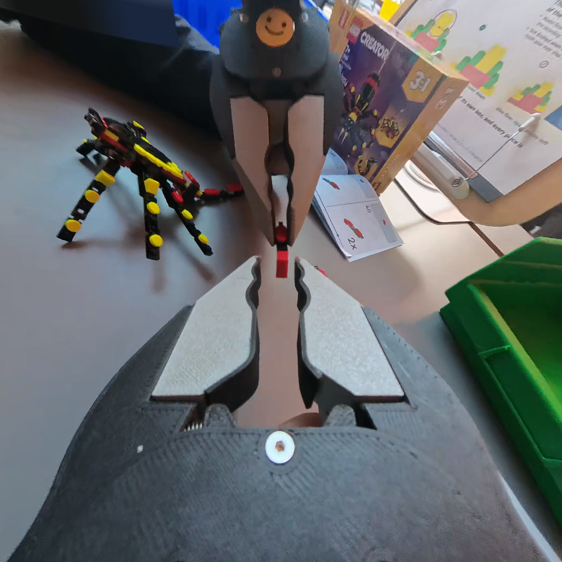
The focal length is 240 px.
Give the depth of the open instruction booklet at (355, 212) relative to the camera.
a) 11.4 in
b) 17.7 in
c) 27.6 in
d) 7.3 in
a
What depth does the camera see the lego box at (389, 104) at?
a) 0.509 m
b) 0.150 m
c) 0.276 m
c
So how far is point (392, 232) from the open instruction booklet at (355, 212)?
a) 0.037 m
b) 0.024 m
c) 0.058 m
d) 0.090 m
c
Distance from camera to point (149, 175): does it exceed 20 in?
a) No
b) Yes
a
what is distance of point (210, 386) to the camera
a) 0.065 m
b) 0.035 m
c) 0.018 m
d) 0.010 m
a
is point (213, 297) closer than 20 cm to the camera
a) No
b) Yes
b
